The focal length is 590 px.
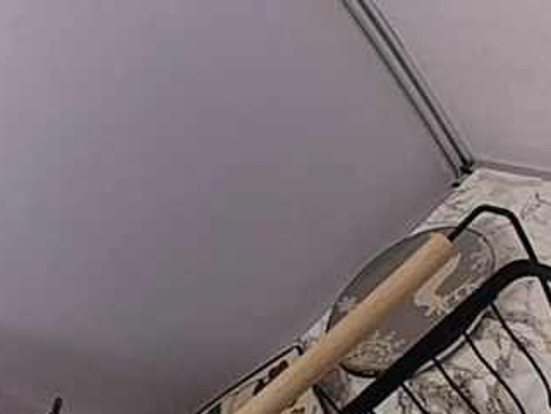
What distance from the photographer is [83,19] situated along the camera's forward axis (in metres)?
0.701

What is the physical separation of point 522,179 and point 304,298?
0.350m

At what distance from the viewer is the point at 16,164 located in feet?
2.295

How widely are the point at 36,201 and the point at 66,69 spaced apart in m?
0.171

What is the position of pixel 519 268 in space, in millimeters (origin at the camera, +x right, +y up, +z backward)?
(158, -39, -360)

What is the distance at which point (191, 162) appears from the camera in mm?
772

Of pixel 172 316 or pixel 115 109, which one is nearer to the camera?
pixel 115 109

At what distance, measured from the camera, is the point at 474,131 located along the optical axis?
81.9cm

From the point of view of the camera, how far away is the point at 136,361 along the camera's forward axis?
2.572ft

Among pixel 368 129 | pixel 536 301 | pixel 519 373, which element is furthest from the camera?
pixel 368 129

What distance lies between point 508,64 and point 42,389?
731 mm

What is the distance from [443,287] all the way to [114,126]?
0.447 metres

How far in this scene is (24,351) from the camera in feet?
2.404

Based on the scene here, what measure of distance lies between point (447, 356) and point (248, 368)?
36.1 cm

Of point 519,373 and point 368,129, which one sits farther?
point 368,129

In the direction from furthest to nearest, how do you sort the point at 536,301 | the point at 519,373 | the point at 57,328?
the point at 57,328 > the point at 536,301 > the point at 519,373

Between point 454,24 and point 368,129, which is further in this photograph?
point 368,129

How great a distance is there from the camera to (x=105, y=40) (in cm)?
71.4

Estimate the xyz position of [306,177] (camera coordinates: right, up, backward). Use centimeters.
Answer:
(4.3, 4.1, -82.6)

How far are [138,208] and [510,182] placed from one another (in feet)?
1.595

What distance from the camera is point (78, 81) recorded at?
27.97 inches

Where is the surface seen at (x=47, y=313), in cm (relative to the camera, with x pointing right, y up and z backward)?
(-30.3, -13.8, -73.6)

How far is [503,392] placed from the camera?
474 millimetres
